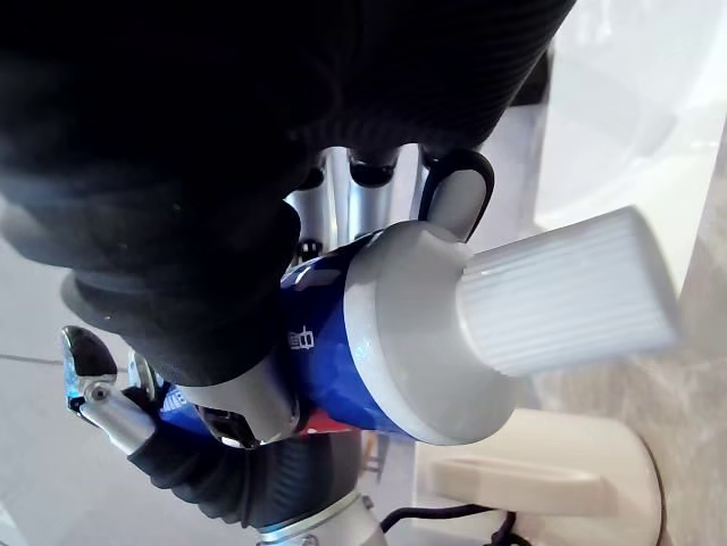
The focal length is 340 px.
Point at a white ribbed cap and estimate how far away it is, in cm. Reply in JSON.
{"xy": [576, 295], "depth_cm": 6.3}
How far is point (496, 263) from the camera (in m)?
0.071
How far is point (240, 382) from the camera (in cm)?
7.7
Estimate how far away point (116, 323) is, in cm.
6.2
